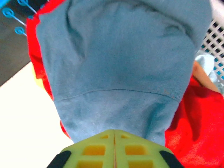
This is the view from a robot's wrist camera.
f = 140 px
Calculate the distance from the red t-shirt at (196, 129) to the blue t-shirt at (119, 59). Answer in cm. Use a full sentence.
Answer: A string stretched from the red t-shirt at (196, 129) to the blue t-shirt at (119, 59) would measure 9.9 cm.
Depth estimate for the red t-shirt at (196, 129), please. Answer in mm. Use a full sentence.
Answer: The estimated depth of the red t-shirt at (196, 129) from the camera is 122 mm.
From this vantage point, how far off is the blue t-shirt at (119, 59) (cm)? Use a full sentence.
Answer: The z-distance from the camera to the blue t-shirt at (119, 59) is 14.5 cm.
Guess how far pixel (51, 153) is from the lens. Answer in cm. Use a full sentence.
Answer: The estimated depth of pixel (51, 153) from the camera is 32.0 cm.
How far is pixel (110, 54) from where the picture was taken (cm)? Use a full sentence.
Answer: The estimated depth of pixel (110, 54) from the camera is 15.0 cm.
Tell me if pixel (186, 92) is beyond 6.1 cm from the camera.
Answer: Yes.
